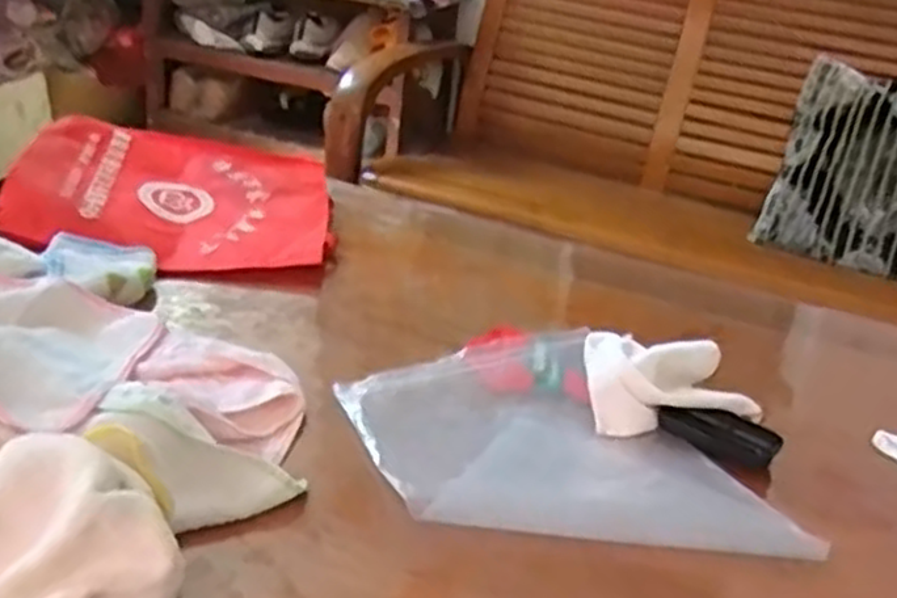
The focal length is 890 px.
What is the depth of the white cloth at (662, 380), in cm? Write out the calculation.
Opposite edges: (594, 426), (761, 408)
True size ~ 16.4 cm
Size in pixels = sqrt((761 - 594)**2 + (426 - 408)**2) = 168 px
Depth = focal length * true size / size in pixels = 890 * 16.4 / 168 = 86.9 cm
